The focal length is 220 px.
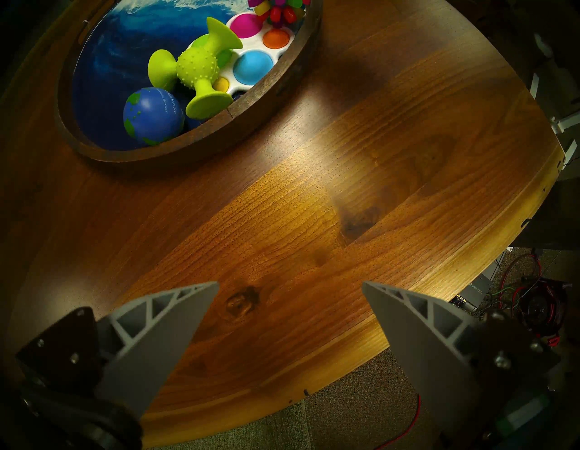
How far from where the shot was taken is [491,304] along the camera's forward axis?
0.92 m

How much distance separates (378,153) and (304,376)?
283 mm

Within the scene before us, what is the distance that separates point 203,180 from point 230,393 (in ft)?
0.90

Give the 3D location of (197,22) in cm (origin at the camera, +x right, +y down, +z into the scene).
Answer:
(-12.9, -28.5, 25.3)

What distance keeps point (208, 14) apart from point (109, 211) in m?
0.31

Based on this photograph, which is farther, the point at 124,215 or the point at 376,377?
the point at 376,377

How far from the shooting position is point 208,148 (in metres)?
0.24

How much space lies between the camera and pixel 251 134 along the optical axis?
260mm

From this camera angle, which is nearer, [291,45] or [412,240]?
[291,45]

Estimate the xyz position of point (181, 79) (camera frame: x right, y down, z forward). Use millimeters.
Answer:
(-114, -156, 210)

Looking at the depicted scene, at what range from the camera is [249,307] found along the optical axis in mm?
259

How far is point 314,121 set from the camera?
256 mm

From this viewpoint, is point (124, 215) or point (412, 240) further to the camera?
point (124, 215)

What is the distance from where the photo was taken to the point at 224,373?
0.855 ft

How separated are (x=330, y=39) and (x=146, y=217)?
334 mm

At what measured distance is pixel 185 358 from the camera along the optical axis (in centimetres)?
26.3

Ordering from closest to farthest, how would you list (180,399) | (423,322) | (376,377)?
(423,322), (180,399), (376,377)

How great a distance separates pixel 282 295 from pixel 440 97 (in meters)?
0.32

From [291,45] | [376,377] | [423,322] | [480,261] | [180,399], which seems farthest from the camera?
[376,377]

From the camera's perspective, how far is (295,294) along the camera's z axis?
25.6 cm

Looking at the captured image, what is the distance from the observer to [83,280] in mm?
274

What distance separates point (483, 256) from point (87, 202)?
1.776 feet

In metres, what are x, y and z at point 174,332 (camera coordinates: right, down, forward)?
(-0.043, 0.040, 0.077)
